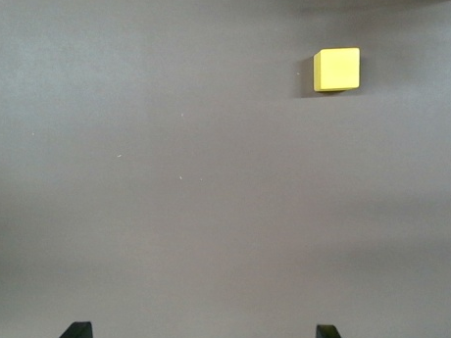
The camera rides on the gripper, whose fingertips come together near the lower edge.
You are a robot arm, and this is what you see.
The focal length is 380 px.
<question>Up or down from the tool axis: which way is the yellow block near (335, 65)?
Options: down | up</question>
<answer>up</answer>
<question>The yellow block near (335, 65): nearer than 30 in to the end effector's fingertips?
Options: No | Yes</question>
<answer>Yes</answer>
